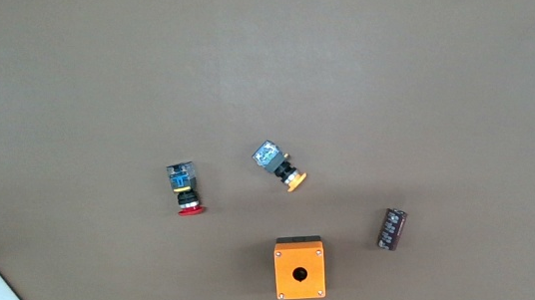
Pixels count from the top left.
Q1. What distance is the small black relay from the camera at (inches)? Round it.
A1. 23

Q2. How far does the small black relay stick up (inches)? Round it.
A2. 1

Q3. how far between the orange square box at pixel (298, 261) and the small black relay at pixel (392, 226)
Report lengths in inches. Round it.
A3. 6

